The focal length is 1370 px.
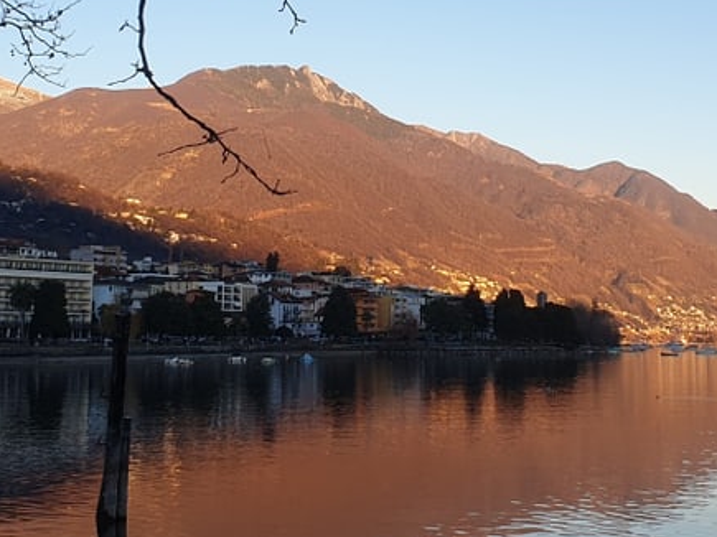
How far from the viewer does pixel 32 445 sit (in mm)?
52436

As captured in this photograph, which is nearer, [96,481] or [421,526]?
[421,526]

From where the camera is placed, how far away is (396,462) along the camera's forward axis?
48.5 metres

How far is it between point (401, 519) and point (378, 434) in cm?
2560

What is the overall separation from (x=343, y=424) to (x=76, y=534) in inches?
1343

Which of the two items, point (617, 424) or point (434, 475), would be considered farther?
point (617, 424)

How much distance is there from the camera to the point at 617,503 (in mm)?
37688

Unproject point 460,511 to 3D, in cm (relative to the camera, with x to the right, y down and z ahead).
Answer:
(268, 632, 3618)

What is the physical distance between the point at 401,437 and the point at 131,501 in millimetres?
22830

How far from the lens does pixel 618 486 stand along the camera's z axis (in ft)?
136

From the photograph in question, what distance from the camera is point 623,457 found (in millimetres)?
50957

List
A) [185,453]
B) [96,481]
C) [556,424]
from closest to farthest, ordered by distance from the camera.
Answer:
1. [96,481]
2. [185,453]
3. [556,424]

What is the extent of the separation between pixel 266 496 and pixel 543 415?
36.6 meters

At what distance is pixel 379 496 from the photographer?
3916 centimetres

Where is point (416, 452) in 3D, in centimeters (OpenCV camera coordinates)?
(219, 688, 5214)

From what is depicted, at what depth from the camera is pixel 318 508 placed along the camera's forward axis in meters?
36.4

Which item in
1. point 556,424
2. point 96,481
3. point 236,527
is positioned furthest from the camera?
point 556,424

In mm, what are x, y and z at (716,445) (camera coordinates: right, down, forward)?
(14864, 7346, 56998)

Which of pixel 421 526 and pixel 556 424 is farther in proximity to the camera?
pixel 556 424

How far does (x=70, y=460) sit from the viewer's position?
4759 centimetres

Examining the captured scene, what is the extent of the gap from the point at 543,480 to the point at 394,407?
35599 mm

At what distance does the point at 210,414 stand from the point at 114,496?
38769 millimetres

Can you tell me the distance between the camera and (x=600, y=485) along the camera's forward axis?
41.8 m
